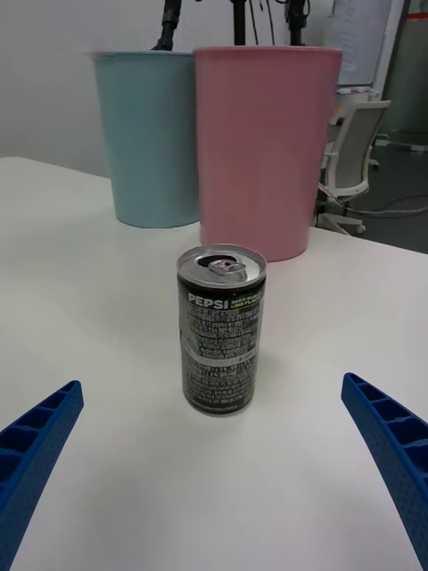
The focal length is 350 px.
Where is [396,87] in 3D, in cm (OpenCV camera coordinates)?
(324.3, -350.0, 603.3)

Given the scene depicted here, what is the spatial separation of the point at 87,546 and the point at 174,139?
17.16 inches

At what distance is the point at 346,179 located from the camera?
7.612ft

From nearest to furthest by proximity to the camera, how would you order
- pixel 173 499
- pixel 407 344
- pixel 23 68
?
pixel 173 499 → pixel 407 344 → pixel 23 68

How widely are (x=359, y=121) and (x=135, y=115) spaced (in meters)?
2.032

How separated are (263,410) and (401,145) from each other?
23.047ft

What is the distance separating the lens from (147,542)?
0.554ft

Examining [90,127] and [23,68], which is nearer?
[23,68]

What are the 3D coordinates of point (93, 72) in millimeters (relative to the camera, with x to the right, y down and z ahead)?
(-546, -1004, 1611)

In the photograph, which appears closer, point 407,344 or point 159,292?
point 407,344

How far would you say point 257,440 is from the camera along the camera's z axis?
219 mm

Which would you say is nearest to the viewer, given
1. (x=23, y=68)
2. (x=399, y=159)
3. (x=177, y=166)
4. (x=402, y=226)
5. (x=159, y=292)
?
(x=159, y=292)

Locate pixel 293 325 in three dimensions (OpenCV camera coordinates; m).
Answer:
(0.076, 0.034, 0.322)

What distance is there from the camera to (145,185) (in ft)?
1.602

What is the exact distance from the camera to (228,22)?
2234 millimetres

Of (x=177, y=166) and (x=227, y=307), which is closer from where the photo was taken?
(x=227, y=307)

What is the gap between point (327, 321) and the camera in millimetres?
327

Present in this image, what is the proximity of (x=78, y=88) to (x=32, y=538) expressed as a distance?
1822 millimetres

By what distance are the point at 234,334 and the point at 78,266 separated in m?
0.282

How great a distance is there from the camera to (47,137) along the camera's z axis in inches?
60.47

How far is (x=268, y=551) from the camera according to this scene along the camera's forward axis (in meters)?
0.166

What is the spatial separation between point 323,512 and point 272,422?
6.0 cm

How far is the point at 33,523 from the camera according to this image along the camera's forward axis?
0.176 m
